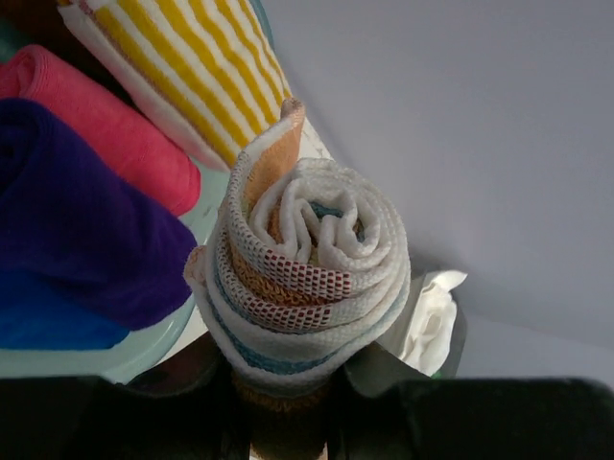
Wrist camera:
Q1. What distance separates the spot at x=24, y=274 from the camera? Report lengths in millimeters.
A1. roughly 223 millimeters

Q2. How do the spot at x=452, y=278 and the spot at x=190, y=195 compare, which is closer to the camera?
A2. the spot at x=190, y=195

Q3. Please estimate how far the spot at x=588, y=36 lies from the spot at x=190, y=195. Report lengths in millimeters.
A3. roughly 350 millimeters

Q4. the spot at x=452, y=216 further from lens than the spot at x=79, y=148
Return a boolean.
A4. true

Q5. How far away does the spot at x=228, y=310 sit from the point where this was shot? Report lengths in millimeters.
A5. roughly 81 millimeters

Q6. The spot at x=588, y=36 — depth? Report lengths in millimeters.
A6. roughly 303 millimeters

